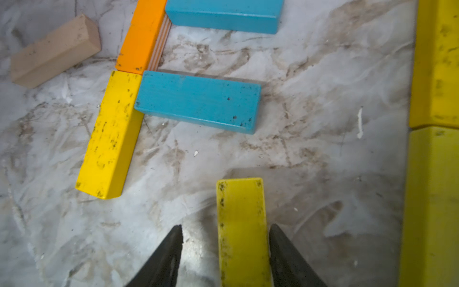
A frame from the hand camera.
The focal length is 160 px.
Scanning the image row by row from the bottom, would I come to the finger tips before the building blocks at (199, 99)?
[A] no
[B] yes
B

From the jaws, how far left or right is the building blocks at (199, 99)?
left 20 millimetres

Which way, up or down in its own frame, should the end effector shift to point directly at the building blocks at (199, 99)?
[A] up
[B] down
A

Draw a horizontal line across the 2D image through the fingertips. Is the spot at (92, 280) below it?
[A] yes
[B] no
A

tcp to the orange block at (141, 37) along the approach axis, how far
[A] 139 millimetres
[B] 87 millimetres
B

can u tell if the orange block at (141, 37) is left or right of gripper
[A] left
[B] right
A

